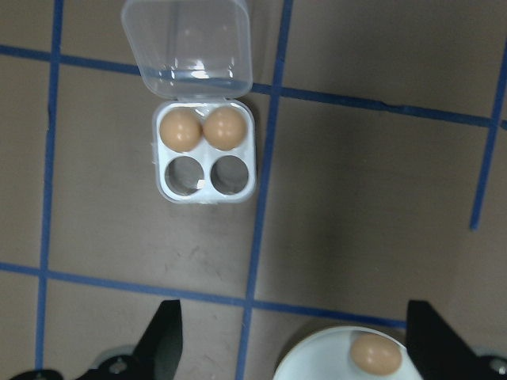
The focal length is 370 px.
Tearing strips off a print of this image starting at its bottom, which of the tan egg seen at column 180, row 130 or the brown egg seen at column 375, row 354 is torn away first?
The brown egg.
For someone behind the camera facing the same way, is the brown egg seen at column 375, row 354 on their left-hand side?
No.
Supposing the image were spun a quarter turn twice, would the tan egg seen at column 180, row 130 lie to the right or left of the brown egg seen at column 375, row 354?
Right.
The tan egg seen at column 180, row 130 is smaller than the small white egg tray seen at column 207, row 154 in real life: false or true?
True.
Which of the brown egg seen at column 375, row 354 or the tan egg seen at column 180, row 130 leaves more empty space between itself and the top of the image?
The brown egg.
